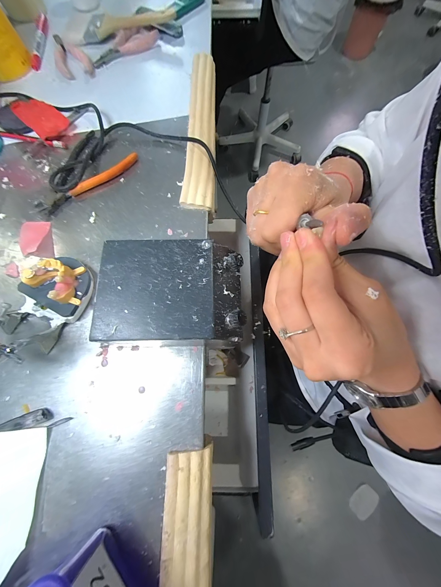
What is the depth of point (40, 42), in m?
0.38
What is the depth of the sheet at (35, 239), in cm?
27.3
